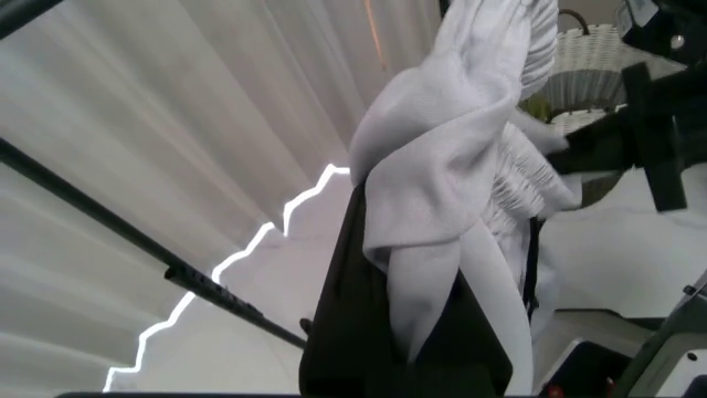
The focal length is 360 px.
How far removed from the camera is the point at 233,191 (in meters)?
1.391

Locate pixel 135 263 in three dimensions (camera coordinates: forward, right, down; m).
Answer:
(1.226, -0.748, 0.219)

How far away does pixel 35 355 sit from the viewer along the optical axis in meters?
1.174

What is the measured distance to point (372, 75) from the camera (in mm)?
1534

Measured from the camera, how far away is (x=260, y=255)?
1521 millimetres

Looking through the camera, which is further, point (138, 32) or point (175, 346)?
point (175, 346)

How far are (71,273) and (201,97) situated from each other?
0.718 m

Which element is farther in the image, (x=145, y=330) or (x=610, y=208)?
(x=145, y=330)

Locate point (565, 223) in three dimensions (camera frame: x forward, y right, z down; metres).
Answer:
(1.169, 0.707, 0.077)

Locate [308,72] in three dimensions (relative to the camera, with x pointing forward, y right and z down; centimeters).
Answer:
(131.8, -15.6, -47.4)

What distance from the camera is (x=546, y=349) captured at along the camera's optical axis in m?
0.865

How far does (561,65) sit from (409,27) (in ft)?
2.215

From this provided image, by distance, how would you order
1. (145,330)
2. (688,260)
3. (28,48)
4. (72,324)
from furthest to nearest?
(145,330) → (72,324) → (688,260) → (28,48)

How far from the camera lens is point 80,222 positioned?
41.27 inches

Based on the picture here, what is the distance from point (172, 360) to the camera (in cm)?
137.8

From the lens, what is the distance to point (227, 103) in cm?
119.6

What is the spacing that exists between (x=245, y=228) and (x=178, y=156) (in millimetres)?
444

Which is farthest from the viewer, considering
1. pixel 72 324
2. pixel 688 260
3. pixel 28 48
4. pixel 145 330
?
pixel 145 330

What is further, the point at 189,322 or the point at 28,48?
the point at 189,322

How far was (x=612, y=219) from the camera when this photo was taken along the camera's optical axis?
44.17 inches

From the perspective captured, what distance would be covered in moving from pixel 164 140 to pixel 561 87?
1291 mm

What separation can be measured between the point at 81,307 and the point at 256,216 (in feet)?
2.263

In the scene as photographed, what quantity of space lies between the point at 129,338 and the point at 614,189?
6.140ft
